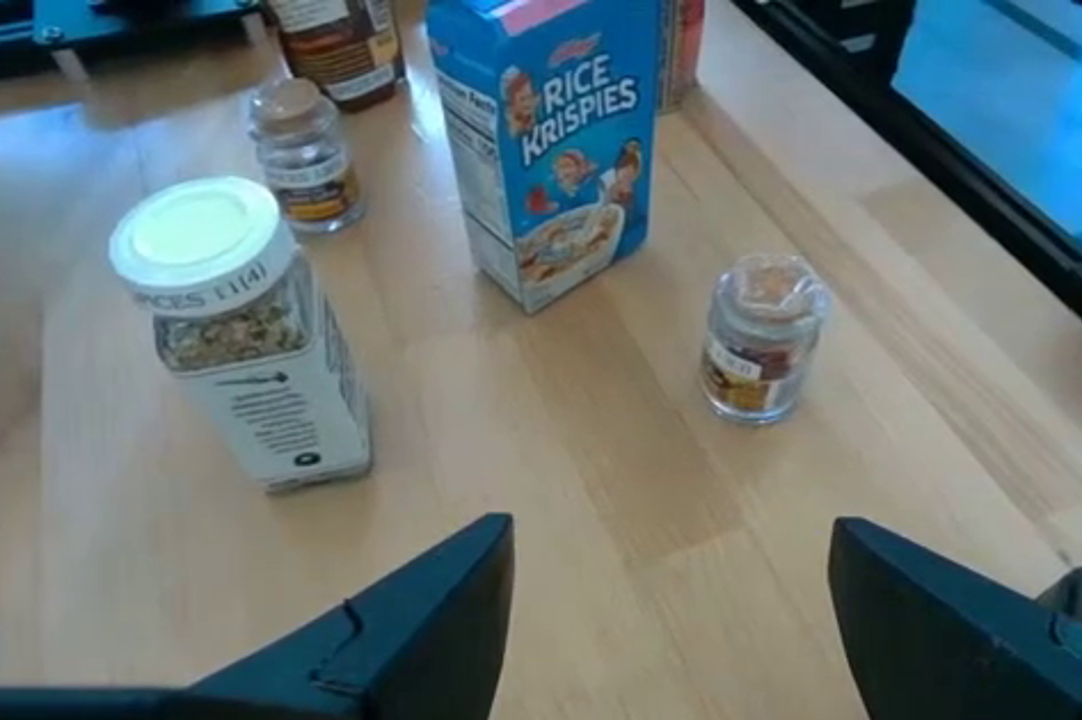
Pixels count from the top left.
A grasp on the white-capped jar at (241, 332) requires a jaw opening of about 4.8 centimeters.
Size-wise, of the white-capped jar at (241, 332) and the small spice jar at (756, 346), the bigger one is the white-capped jar.
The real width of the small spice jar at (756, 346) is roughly 3.9 centimeters.
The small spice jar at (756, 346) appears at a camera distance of 25.8 centimeters.
